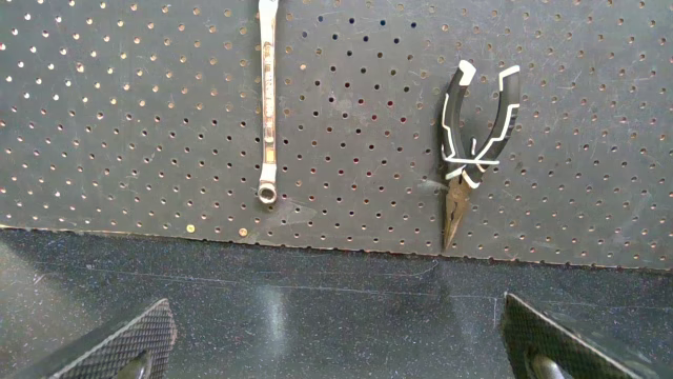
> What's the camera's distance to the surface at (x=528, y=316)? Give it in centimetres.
About 8.1 centimetres
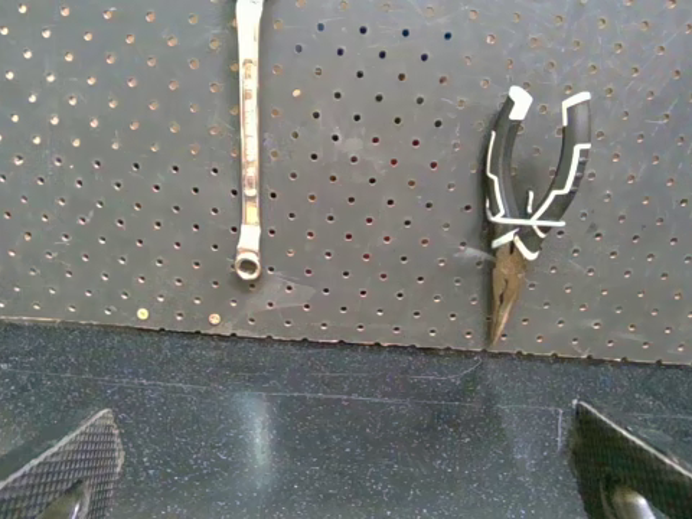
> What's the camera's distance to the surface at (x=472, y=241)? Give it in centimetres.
About 31.9 centimetres
